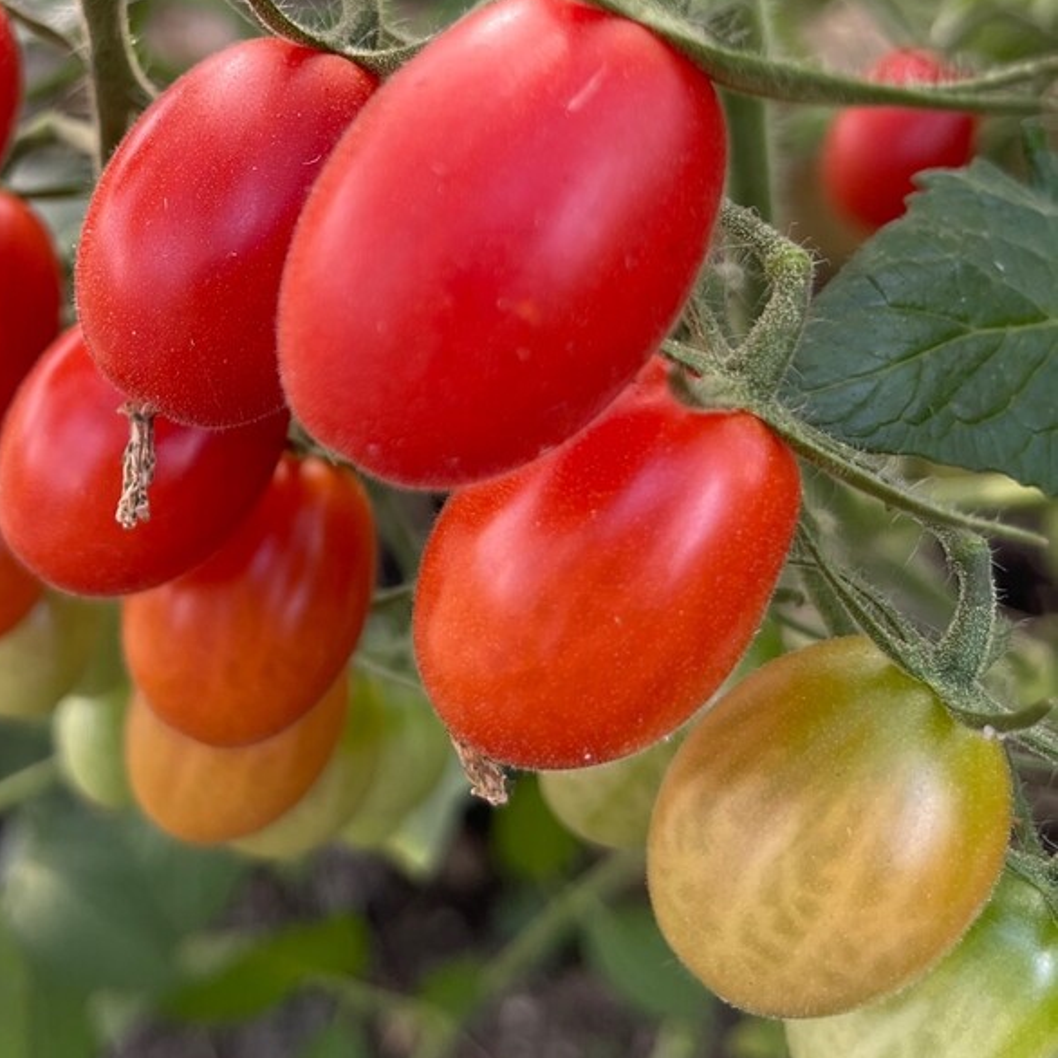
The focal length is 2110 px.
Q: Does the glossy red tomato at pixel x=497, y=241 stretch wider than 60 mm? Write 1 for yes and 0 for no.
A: 0
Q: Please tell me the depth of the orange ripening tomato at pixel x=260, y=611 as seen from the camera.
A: That's 235 mm.
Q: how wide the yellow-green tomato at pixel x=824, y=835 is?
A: About 32 mm across.
